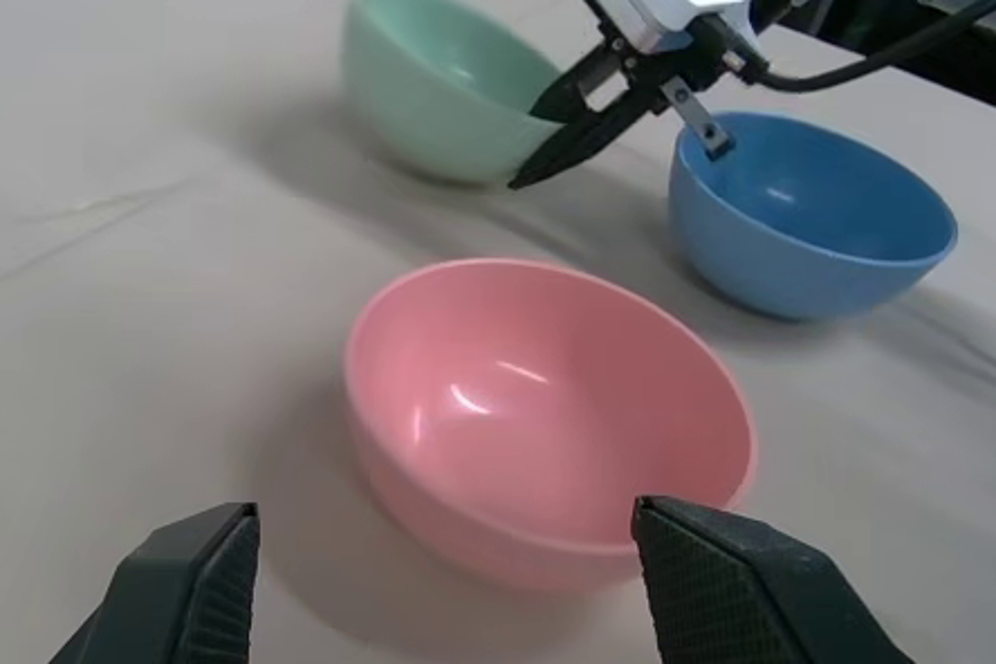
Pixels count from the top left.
### What does the green bowl at (x=440, y=79) measure across (inches)?
4.2 in

### How distant is the blue bowl at (x=813, y=185) from the pink bowl at (x=526, y=398) (inches)?
9.0 in

### Say which is nearer to the lens: the blue bowl at (x=813, y=185) or the green bowl at (x=440, y=79).
The green bowl

